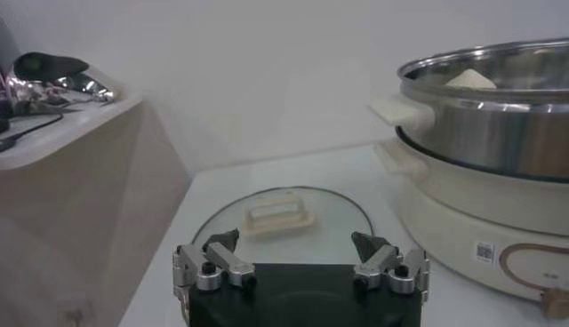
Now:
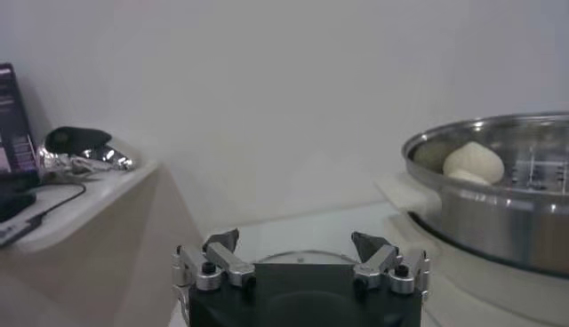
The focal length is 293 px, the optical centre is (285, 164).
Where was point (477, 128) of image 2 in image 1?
[478, 57]
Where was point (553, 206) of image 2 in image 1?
[551, 106]
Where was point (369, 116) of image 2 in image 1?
[364, 52]
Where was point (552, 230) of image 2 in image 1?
[546, 132]
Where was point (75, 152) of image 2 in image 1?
[49, 80]
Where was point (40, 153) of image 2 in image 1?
[10, 83]
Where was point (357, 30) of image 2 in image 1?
out of view
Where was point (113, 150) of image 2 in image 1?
[92, 81]
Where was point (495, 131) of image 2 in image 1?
[494, 62]
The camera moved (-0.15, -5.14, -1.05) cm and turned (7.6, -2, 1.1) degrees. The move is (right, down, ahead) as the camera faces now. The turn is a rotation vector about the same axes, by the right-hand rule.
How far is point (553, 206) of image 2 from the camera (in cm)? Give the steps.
In image 1: (551, 106)
Lens distortion: small
Without the rotation = (551, 106) rotated by (-7.6, 2, -1.1) degrees = (564, 139)
Disparity in y = 139 - 206 = -67 px
Pixels from centre = 139 - 164 = -25 px
Depth = (focal length × move down - pixels from centre × move ahead) / disparity = (293 × (-5.14) - (-25) × (-1.05)) / (-67) = (-1506.02 - 26.25) / (-67) = -1532.27 / (-67) = 22.9 cm
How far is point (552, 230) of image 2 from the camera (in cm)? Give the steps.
In image 1: (546, 132)
Lens distortion: small
Without the rotation = (546, 132) rotated by (-7.6, 2, -1.1) degrees = (563, 165)
Disparity in y = 165 - 230 = -65 px
Pixels from centre = 165 - 164 = 1 px
Depth = (focal length × move down - pixels from centre × move ahead) / disparity = (293 × (-5.14) - 1 × (-1.05)) / (-65) = (-1506.02 - (-1.05)) / (-65) = -1504.97 / (-65) = 23.2 cm
